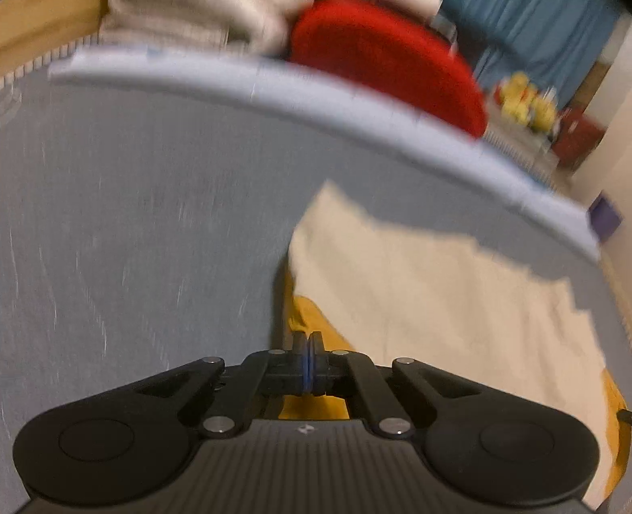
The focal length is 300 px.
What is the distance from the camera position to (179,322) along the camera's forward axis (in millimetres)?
211

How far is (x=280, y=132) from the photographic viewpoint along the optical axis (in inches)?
17.76

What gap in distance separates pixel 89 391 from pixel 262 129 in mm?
420

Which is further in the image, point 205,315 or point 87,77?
point 87,77

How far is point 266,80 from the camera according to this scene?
51.5 cm

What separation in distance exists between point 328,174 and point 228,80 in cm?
29.0

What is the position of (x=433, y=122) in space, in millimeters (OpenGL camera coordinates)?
(303, 348, -674)

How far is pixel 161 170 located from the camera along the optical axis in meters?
0.308

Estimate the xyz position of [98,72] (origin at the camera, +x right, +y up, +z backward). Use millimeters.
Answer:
(-443, 382, -399)

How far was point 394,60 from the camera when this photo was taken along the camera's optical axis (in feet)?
1.874

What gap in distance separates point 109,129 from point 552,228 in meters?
1.094

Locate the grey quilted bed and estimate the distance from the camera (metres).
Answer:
(136, 221), 0.252 metres

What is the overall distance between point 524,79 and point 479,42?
75.3 centimetres

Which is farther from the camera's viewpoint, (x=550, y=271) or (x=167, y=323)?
(x=550, y=271)

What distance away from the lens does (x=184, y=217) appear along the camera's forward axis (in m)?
0.277

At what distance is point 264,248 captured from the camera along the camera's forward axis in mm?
287

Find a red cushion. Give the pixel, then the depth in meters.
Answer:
(381, 56), 0.569 meters

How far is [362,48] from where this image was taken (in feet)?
1.835

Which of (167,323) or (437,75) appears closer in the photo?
(167,323)
